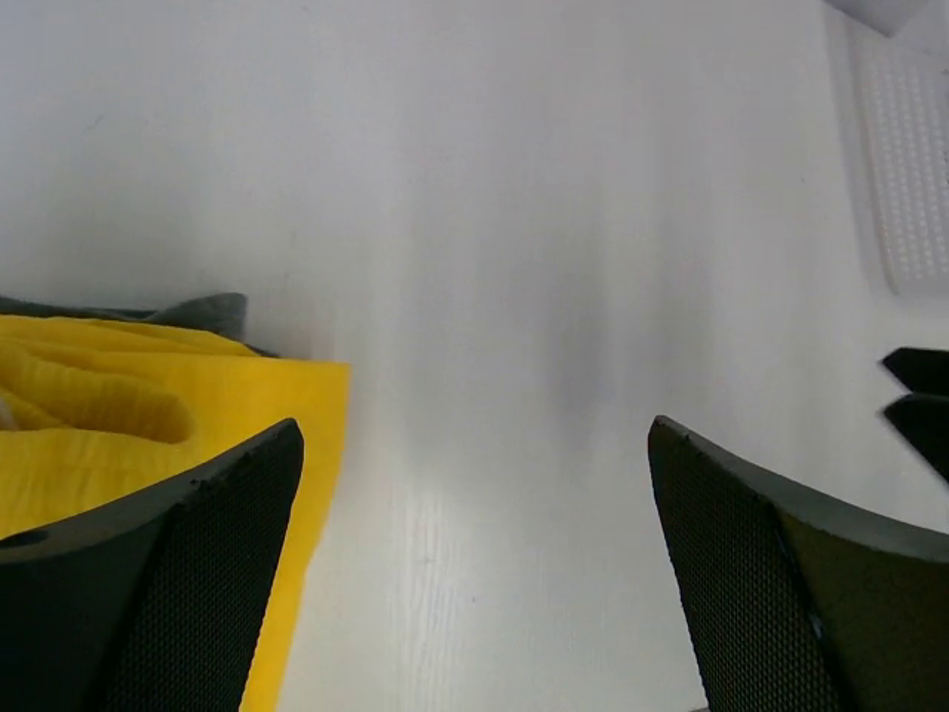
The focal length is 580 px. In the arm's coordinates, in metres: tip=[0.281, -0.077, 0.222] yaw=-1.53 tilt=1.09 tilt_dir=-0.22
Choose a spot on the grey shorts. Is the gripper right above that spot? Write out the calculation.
Grey shorts: pixel (199, 312)
Spot straight below the gripper: (324, 439)
Gap right in the image ≈ -0.062 m
Gap up in the image ≈ 0.066 m
Image right, in the arm's axes = (cos(yaw), sin(yaw)) = (cos(-1.53), sin(-1.53)) = (0.041, -0.999)
Image up, in the arm's axes = (-sin(yaw), cos(yaw)) = (0.999, 0.041)
Move = gap right × image right + gap up × image up = -0.062 × (0.041, -0.999) + 0.066 × (0.999, 0.041) = (0.063, 0.065) m
New position = tip + move = (0.281, -0.077) + (0.063, 0.065) = (0.344, -0.012) m
Distance to move = √(0.063² + 0.065²) = 0.091 m
Lined up (within 0.02 m)? 0.091 ≥ 0.02, so no
